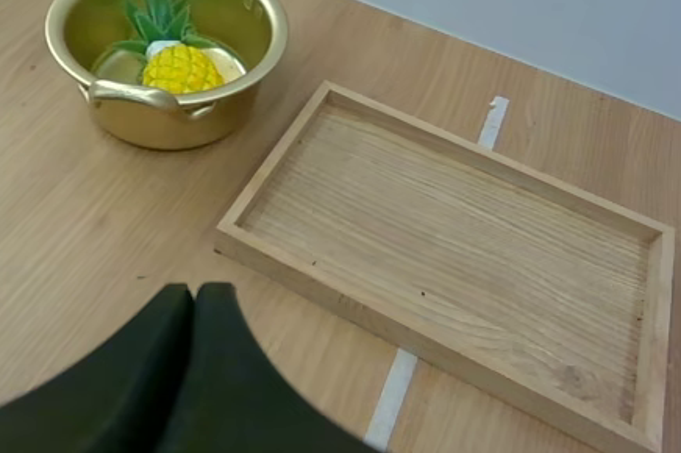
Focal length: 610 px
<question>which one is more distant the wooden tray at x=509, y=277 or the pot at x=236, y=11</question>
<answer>The pot</answer>
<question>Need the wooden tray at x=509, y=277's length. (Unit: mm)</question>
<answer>Around 260 mm</answer>
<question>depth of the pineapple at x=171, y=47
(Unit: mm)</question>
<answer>Around 430 mm</answer>
